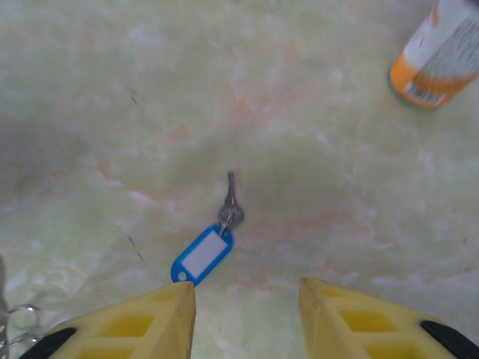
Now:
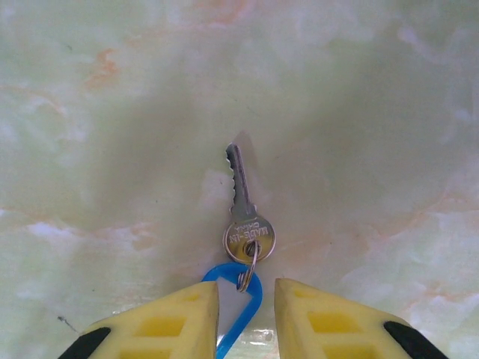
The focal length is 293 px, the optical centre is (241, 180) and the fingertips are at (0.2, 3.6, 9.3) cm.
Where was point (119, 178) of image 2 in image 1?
[176, 178]
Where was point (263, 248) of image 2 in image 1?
[237, 221]
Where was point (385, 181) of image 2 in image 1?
[304, 202]
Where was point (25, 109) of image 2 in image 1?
[144, 143]
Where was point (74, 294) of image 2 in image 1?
[140, 228]
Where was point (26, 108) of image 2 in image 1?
[145, 142]
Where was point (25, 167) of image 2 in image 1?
[136, 166]
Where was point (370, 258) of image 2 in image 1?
[293, 239]
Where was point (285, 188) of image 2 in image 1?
[253, 195]
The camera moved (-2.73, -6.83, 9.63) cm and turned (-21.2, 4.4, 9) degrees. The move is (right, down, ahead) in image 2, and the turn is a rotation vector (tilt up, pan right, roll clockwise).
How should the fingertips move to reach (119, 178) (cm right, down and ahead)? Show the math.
Same point in image 1: (176, 178)
Lens distortion: small
With the camera's turn undone = (176, 178) rotated by (21.2, -4.4, -9) degrees = (138, 77)
Shift in y = 77 - 178 = -101 px
Pixels from centre = 77 - 180 = -103 px
Depth = (focal length · move down - pixels from centre · move ahead) / shift = (293 · (-6.83) - (-103) · 9.63) / (-101) = (-2001.19 - (-991.89)) / (-101) = -1009.3 / (-101) = 10.0 cm
Right of the camera = (x - centre x) · depth / focal length = (119 - 241) · 10.0 / 293 = -4.2 cm
Down from the camera = (y - centre y) · depth / focal length = (178 - 180) · 10.0 / 293 = -0.1 cm
From the fingertips = (right, down, depth) - fingertips = (-4.2, -0.1, 10.0) - (0.2, 3.6, 9.3) = (-4.4, -3.7, 0.7) cm
Would closing now pinch that exact spot? no
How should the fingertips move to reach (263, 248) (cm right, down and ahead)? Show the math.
Same point in image 1: (237, 221)
Lens distortion: small
With the camera's turn undone = (237, 221) rotated by (21.2, -4.4, -9) degrees = (212, 113)
Shift in y = 113 - 248 = -135 px
Pixels from centre = 113 - 180 = -67 px
Depth = (focal length · move down - pixels from centre · move ahead) / shift = (293 · (-6.83) - (-67) · 9.63) / (-135) = (-2001.19 - (-645.21)) / (-135) = -1355.98 / (-135) = 10.0 cm
Right of the camera = (x - centre x) · depth / focal length = (263 - 241) · 10.0 / 293 = 0.8 cm
Down from the camera = (y - centre y) · depth / focal length = (248 - 180) · 10.0 / 293 = 2.3 cm
From the fingertips = (right, down, depth) - fingertips = (0.8, 2.3, 10.0) - (0.2, 3.6, 9.3) = (0.6, -1.3, 0.7) cm
Would closing now pinch that exact spot? maybe
